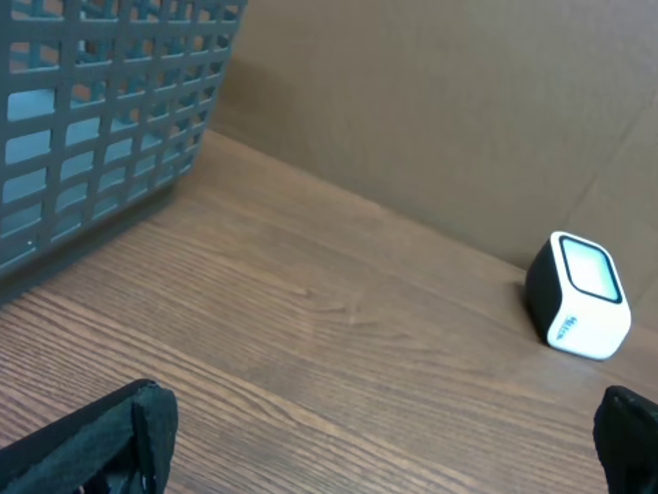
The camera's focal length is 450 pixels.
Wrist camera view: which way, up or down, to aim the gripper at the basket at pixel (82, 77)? Up.
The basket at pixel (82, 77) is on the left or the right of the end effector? Should be left.
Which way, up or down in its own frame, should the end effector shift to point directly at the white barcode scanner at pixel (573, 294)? Shift down.
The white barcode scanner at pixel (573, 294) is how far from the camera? I'd estimate 46.8 centimeters.
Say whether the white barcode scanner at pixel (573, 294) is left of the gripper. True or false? false
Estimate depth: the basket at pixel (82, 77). Maybe 23.0 centimeters.
